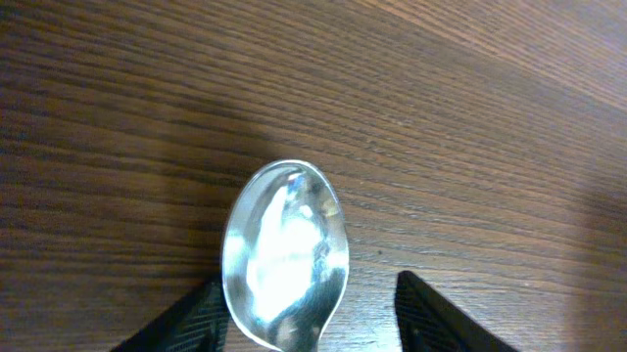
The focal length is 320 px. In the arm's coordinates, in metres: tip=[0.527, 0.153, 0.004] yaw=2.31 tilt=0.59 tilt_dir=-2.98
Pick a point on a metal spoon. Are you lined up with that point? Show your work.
Metal spoon: at (286, 244)
Going straight down, the gripper lands at: (309, 287)
Gap right in the image ≈ -0.008 m
Gap up in the image ≈ 0.014 m
Image right, in the arm's axes = (cos(yaw), sin(yaw)) = (cos(2.31), sin(2.31)) = (-0.674, 0.739)
Image up, in the arm's axes = (-sin(yaw), cos(yaw)) = (-0.739, -0.674)
Move = gap right × image right + gap up × image up = -0.008 × (-0.674, 0.739) + 0.014 × (-0.739, -0.674) = (-0.005, -0.015) m
Target = tip + move = (0.527, 0.153) + (-0.005, -0.015) = (0.522, 0.138) m
Distance to move = √((-0.005)² + (-0.015)²) = 0.016 m
Lined up (within 0.02 m)? 0.016 < 0.02, so yes
